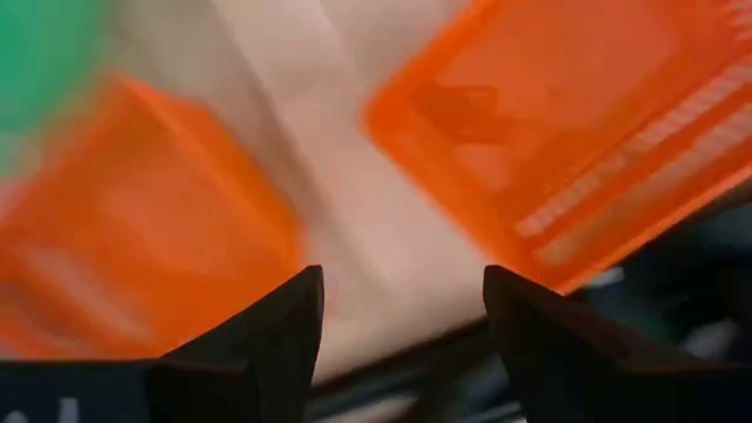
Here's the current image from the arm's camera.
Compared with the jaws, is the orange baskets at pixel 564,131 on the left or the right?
right
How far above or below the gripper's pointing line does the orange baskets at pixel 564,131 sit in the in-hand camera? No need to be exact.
0.03m up
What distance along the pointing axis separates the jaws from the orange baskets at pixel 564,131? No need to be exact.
0.09m
